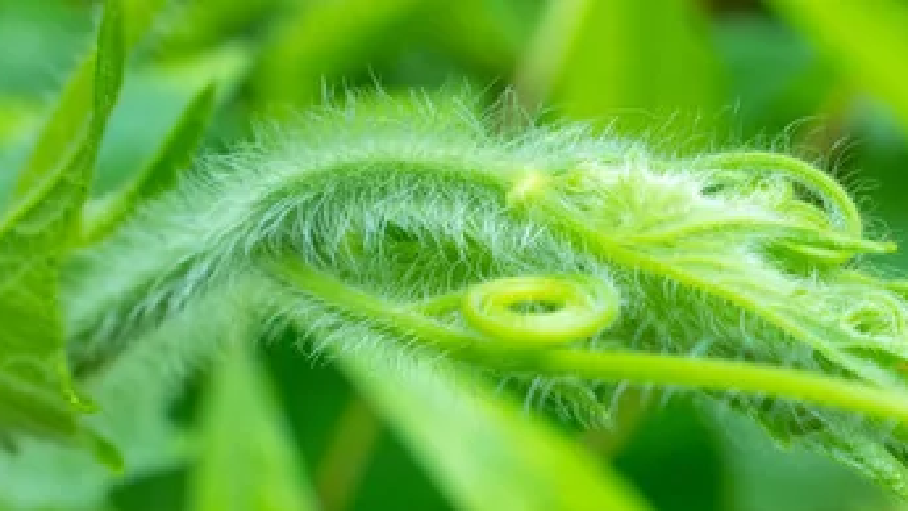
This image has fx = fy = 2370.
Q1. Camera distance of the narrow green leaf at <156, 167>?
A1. 14.3 cm

